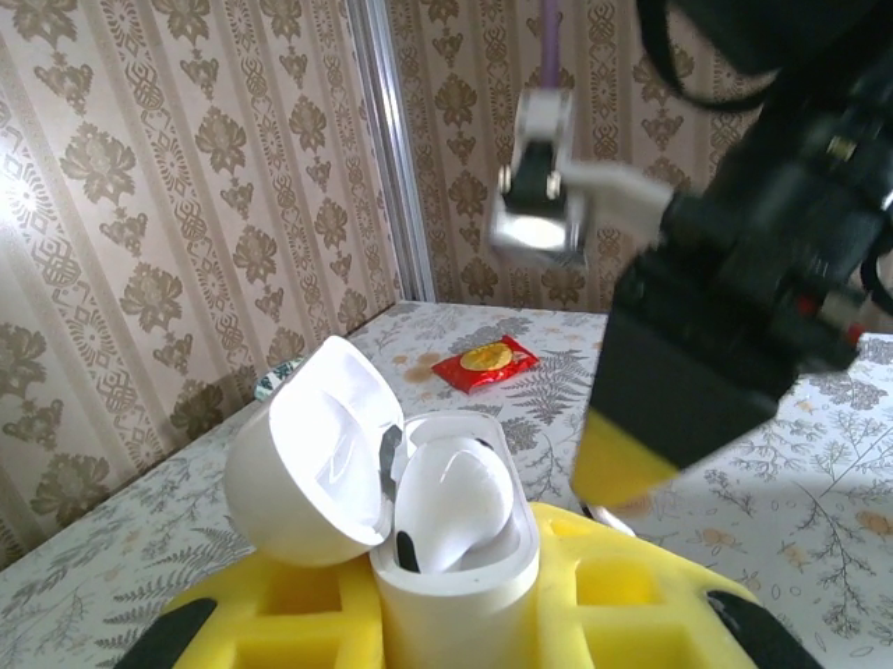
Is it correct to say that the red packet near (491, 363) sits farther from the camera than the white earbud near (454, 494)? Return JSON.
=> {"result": "yes"}
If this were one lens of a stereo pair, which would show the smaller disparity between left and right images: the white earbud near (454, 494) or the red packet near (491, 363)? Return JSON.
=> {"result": "the red packet"}
